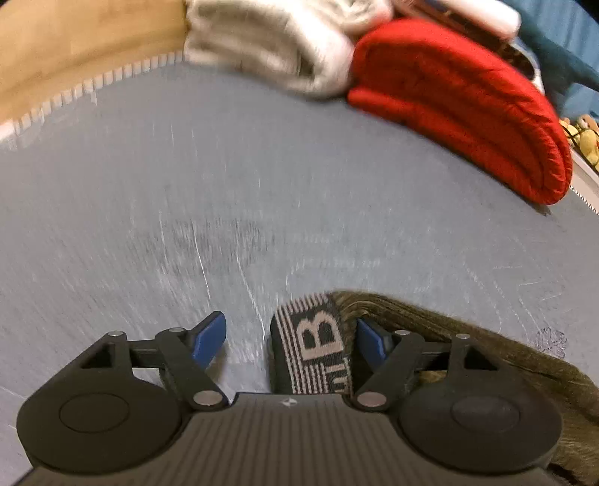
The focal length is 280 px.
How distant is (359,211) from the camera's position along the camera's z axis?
334mm

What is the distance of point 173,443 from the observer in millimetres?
43

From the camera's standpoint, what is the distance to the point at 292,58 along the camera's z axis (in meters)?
0.553

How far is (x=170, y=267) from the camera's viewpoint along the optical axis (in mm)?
241

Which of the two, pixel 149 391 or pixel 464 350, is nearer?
pixel 149 391

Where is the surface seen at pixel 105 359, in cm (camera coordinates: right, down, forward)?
(-6.8, 3.9, 7.9)

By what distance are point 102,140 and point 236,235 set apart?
323 mm

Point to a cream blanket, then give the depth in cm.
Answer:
(270, 52), 57.9 cm

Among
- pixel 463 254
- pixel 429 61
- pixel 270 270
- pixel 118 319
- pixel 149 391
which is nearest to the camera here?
pixel 149 391

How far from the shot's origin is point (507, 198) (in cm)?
45.9

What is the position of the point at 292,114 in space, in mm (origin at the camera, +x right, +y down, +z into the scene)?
(0, -263, 494)

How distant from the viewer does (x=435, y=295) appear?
267mm

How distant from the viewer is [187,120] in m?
0.427

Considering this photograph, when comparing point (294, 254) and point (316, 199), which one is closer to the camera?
point (294, 254)

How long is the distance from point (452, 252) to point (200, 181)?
1.076 ft

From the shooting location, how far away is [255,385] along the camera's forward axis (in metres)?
0.188

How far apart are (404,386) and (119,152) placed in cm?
44.3

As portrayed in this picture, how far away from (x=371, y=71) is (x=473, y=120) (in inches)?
9.92
